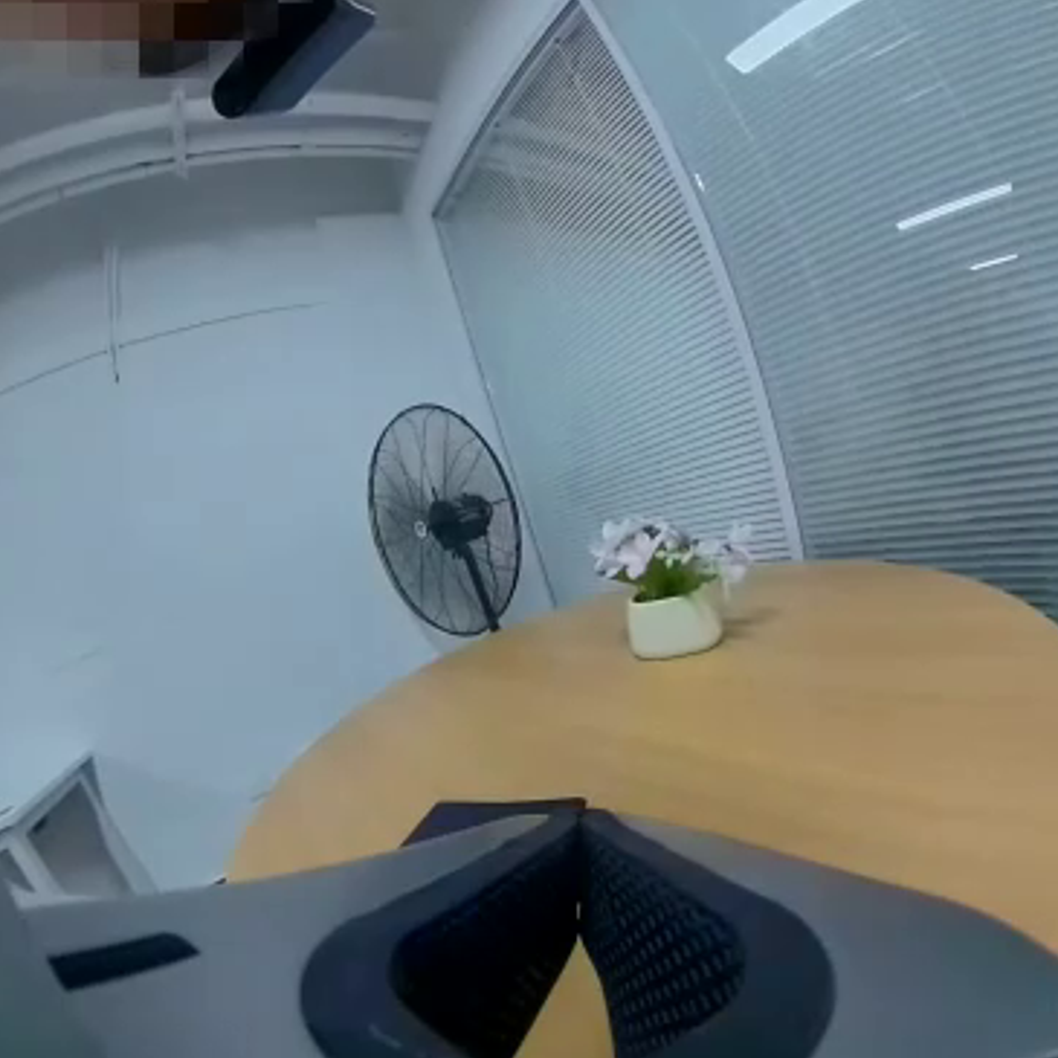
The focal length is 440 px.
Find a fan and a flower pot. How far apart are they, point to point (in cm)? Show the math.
Fan: pixel (444, 520), depth ≈ 139.2 cm
Flower pot: pixel (665, 627), depth ≈ 54.4 cm
Gap in the image plane ≈ 62.1 cm
Depth gap = 139.2 − 54.4 = 84.8 cm
Distance = √(gap in the image plane² + depth gap²) = √(62.1² + 84.8²) = 105.1 cm
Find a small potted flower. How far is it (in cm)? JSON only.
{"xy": [676, 572], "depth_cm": 50.8}
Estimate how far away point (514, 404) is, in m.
1.526
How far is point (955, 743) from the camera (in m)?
0.244
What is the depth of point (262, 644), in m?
1.374
